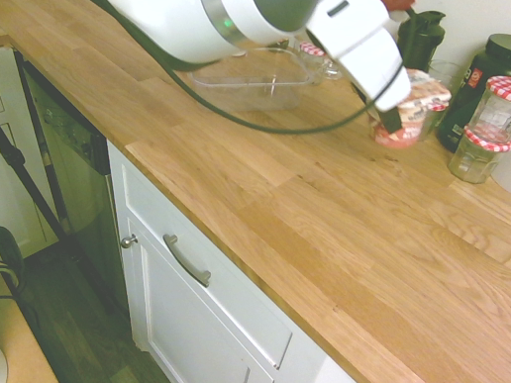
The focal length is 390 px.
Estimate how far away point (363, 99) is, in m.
0.530
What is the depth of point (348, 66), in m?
0.364
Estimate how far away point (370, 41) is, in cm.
35.8
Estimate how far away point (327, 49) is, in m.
0.358
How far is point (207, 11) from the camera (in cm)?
30.8
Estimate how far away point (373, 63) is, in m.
0.360
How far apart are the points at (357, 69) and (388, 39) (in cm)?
3.8
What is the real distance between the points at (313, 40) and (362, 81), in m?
0.065
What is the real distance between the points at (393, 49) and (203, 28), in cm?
17.5
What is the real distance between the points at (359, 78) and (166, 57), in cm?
18.8
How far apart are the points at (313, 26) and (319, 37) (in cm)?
1.6
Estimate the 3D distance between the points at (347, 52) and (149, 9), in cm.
18.7
